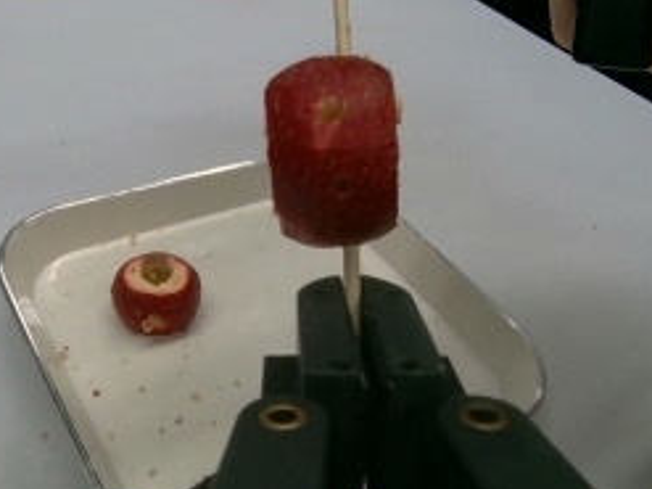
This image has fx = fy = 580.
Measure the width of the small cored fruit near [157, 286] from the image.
2.8 centimeters.
